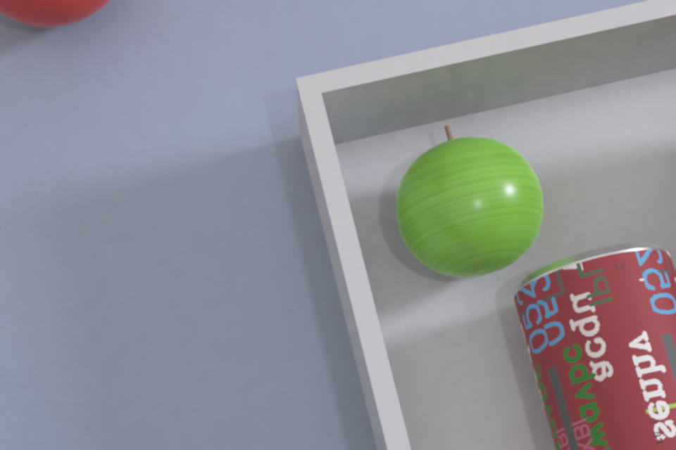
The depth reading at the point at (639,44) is 0.75 m.
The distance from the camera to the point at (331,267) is 0.77 m.
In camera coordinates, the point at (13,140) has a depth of 0.79 m.
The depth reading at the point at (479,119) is 0.79 m.
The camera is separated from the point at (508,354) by 0.75 m.
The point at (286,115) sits 0.79 m from the camera.
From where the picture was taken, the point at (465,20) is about 0.81 m away.
